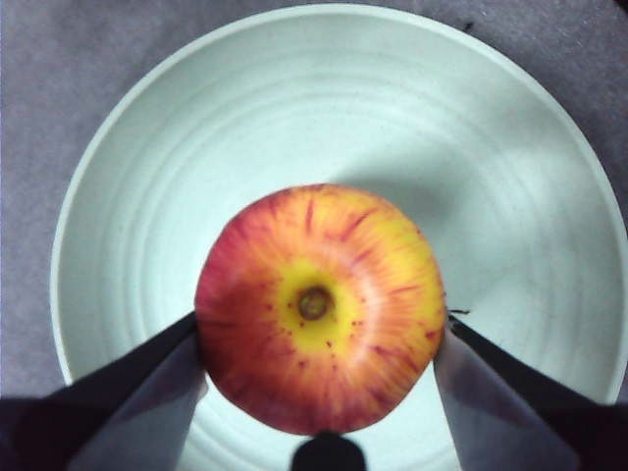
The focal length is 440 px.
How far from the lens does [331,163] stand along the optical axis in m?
0.173

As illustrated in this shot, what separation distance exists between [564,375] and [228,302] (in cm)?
12.2

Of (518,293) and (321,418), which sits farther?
(518,293)

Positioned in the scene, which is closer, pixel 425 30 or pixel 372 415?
pixel 372 415

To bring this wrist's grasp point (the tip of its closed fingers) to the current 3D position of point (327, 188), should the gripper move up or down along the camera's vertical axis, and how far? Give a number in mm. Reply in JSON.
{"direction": "up", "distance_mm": 37}

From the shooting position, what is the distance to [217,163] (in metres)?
0.175

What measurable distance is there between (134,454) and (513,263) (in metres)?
0.137

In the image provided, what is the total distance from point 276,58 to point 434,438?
0.154 m

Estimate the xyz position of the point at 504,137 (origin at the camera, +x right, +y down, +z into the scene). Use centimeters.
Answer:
(6.4, -3.4, 15.5)

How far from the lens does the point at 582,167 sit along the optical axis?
14.5cm

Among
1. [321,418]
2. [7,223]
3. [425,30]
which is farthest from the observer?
[7,223]

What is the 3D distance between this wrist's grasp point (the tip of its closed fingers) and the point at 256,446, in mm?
80

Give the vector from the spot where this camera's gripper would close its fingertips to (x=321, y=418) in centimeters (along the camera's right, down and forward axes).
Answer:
(0.0, 1.7, -3.1)

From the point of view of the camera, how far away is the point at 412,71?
0.512ft

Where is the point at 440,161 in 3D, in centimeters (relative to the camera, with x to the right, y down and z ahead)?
(4.5, -2.7, 16.7)

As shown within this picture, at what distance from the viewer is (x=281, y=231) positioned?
0.346 ft

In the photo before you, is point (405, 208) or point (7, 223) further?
point (7, 223)

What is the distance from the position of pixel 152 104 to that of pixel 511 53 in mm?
134

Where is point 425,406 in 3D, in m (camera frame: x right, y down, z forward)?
(0.040, 0.067, 0.172)

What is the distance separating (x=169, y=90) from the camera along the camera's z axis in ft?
0.519

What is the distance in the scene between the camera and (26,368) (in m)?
0.195

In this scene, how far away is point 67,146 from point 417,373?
17.0 centimetres

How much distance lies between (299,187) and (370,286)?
3.1 cm

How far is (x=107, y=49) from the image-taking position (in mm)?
185

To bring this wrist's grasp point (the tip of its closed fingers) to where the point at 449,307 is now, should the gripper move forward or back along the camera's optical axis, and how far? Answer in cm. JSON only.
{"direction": "forward", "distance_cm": 3.7}

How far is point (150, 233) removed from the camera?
0.176m

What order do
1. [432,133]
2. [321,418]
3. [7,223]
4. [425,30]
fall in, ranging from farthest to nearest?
[7,223] → [432,133] → [425,30] → [321,418]
